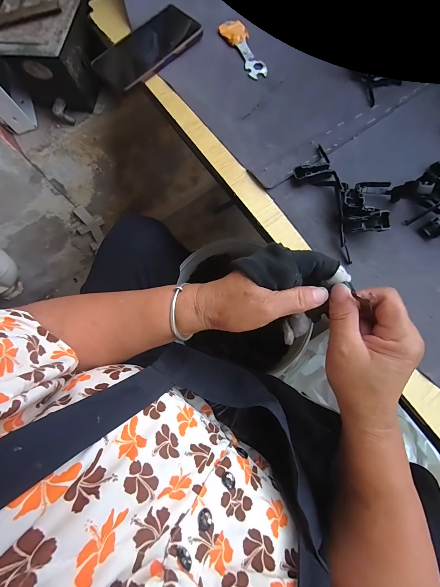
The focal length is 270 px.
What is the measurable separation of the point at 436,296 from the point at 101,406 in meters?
0.350

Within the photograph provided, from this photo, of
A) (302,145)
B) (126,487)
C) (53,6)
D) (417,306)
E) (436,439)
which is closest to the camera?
(126,487)

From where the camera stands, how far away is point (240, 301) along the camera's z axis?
221 millimetres

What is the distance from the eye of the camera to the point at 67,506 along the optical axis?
0.462 ft

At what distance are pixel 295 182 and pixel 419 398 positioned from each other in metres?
0.278

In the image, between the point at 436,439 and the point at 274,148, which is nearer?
the point at 436,439

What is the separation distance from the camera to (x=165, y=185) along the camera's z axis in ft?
2.492

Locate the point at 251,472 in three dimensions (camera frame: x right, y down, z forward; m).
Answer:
(0.029, 0.162, 0.240)

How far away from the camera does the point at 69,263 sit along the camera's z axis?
78.4cm

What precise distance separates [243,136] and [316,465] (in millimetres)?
438

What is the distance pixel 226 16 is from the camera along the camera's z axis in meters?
0.419

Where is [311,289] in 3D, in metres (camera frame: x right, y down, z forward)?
(0.078, -0.004, 0.227)

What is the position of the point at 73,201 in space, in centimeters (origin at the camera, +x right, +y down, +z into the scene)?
(-34.7, -21.9, 62.7)

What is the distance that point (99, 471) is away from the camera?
163 mm

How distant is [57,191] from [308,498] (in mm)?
698

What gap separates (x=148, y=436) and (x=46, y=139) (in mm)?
561

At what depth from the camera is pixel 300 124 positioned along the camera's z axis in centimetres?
36.1

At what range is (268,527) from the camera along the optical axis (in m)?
0.208

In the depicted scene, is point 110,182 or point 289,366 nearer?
point 289,366

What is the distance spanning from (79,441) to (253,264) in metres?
0.171

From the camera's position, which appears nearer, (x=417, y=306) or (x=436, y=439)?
(x=436, y=439)

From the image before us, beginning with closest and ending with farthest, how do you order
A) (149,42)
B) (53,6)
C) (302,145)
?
(302,145)
(53,6)
(149,42)

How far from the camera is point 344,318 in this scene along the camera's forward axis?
216mm
